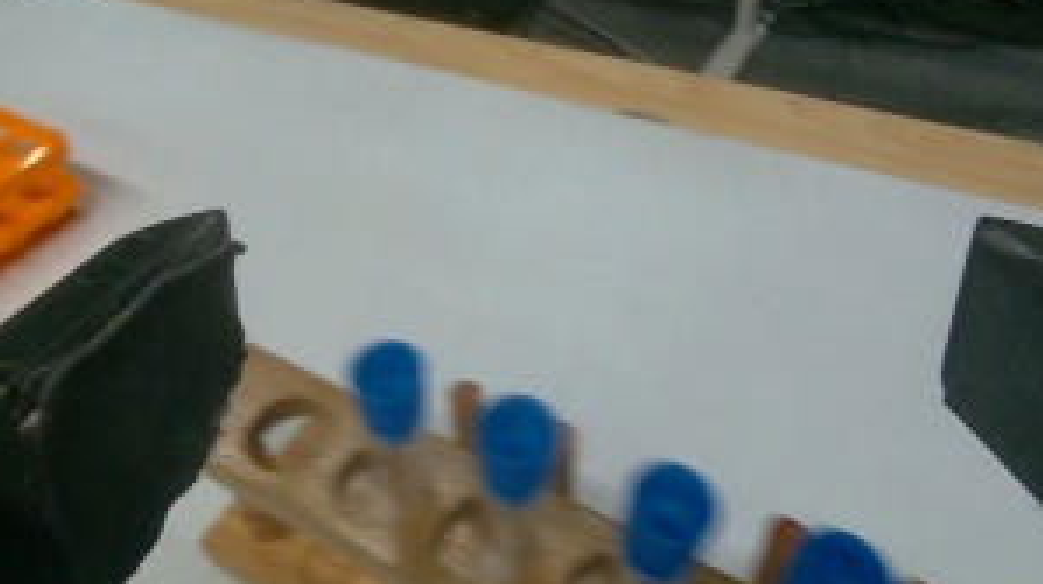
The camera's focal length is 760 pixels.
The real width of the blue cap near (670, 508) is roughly 1.2 centimetres.
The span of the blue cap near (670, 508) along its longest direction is 2.0 centimetres.
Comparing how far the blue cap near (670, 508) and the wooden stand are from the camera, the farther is the wooden stand.
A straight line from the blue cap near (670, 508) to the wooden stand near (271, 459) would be 10.6 centimetres long.
